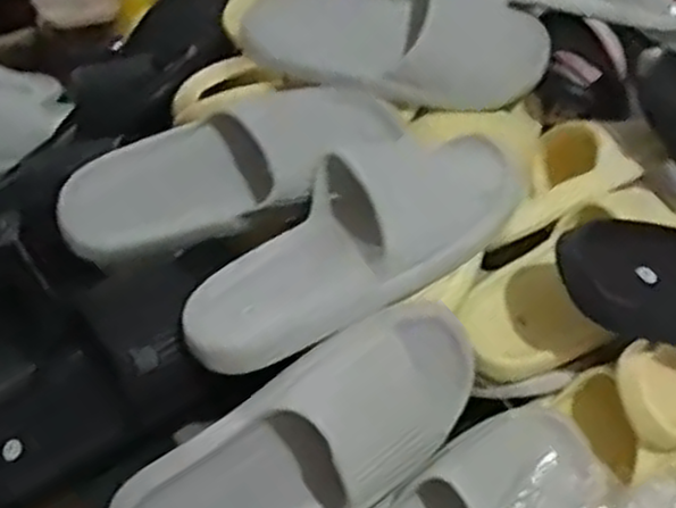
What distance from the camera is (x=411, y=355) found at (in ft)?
1.853

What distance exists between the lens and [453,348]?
58.6 centimetres

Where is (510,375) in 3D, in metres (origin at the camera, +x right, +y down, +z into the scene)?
(0.125, 0.088, 0.627)

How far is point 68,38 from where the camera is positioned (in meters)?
1.198

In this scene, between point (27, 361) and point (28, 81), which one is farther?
point (28, 81)

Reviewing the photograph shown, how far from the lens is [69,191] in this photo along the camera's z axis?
0.645 meters

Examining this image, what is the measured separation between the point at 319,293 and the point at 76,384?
0.201 meters

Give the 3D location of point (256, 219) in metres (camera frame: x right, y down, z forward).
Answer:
(-0.062, -0.026, 0.647)

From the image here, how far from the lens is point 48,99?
3.217 ft

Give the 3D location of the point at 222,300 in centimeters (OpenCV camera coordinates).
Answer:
(-8.1, 3.3, 59.6)

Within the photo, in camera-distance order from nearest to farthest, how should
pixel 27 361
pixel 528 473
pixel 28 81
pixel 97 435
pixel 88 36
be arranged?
1. pixel 528 473
2. pixel 97 435
3. pixel 27 361
4. pixel 28 81
5. pixel 88 36

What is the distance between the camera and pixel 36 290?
68.7 cm

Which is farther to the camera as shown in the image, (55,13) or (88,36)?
(88,36)

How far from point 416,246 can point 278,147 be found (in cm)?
12.8

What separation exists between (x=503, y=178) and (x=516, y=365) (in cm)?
13.6

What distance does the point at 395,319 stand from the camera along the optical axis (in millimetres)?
579

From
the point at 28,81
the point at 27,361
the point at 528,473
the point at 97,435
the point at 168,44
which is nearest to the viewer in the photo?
the point at 528,473

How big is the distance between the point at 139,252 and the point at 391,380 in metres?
0.218

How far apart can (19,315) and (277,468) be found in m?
0.273

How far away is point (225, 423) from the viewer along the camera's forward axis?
558mm

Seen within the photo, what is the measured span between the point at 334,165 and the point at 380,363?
0.506ft

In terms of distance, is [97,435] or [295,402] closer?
[295,402]

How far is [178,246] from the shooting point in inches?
25.51
